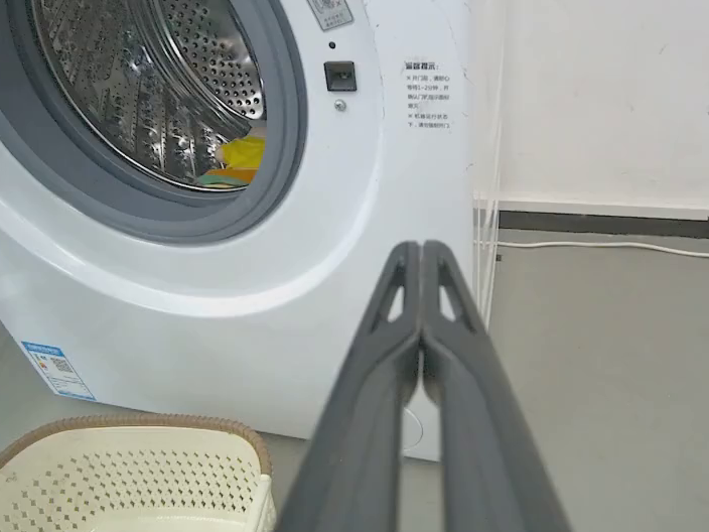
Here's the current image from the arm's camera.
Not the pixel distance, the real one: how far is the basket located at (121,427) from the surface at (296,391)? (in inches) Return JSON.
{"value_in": 7.3}
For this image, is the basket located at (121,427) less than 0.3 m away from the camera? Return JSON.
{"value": false}
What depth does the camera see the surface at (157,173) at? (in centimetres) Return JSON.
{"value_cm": 60.0}
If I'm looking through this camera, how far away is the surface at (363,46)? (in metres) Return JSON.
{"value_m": 0.337}
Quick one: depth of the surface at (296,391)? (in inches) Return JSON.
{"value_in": 23.2}
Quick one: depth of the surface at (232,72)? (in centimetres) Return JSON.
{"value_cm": 68.8}
